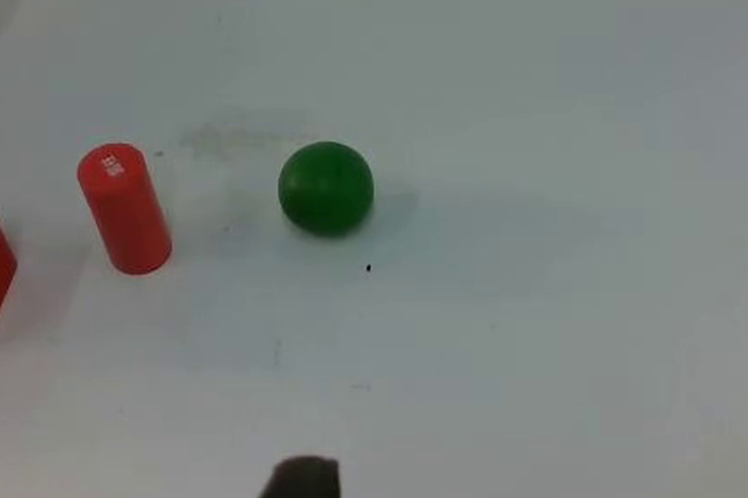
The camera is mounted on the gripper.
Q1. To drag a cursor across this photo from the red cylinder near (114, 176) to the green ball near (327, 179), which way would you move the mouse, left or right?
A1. right

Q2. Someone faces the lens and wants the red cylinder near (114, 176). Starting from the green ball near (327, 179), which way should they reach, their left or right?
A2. right

